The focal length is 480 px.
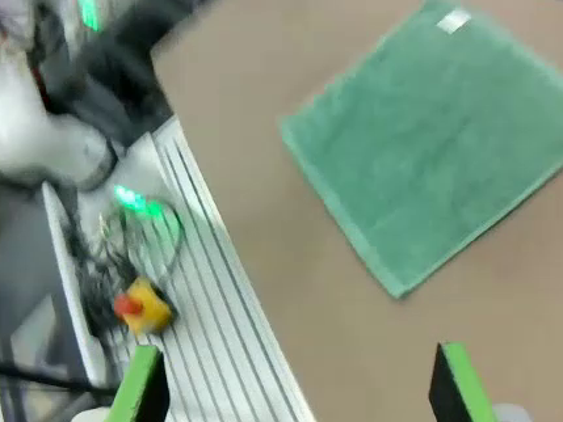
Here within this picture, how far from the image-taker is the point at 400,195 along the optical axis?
0.562 m

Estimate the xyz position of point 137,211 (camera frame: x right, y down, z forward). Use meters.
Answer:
(-0.305, 0.000, 0.980)

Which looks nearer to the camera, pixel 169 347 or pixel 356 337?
pixel 356 337

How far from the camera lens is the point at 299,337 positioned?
553 mm

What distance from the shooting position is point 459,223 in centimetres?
51.0

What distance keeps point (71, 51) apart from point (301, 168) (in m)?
1.442

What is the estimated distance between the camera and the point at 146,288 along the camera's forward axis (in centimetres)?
82.5

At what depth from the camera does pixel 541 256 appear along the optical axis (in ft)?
1.479

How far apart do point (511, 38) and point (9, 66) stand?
2.786 feet

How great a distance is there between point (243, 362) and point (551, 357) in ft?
1.548

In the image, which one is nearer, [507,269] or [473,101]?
[507,269]

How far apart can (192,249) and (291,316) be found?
1.210 ft

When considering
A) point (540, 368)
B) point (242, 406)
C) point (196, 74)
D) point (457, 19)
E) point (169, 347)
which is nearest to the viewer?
point (540, 368)

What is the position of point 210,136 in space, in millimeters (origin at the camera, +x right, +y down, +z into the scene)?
(-118, -124, 784)

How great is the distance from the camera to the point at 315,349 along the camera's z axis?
0.537 metres

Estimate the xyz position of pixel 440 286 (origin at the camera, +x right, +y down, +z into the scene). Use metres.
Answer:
(0.173, 0.081, 0.496)

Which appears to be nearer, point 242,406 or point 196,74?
point 242,406

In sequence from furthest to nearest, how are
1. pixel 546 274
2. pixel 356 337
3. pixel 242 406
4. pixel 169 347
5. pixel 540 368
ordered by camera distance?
pixel 169 347
pixel 242 406
pixel 356 337
pixel 546 274
pixel 540 368

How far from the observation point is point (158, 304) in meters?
0.809

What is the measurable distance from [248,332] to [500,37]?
1.919ft

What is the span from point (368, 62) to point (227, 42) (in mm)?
324

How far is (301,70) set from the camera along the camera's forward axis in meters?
0.741

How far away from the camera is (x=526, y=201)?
48.2 centimetres
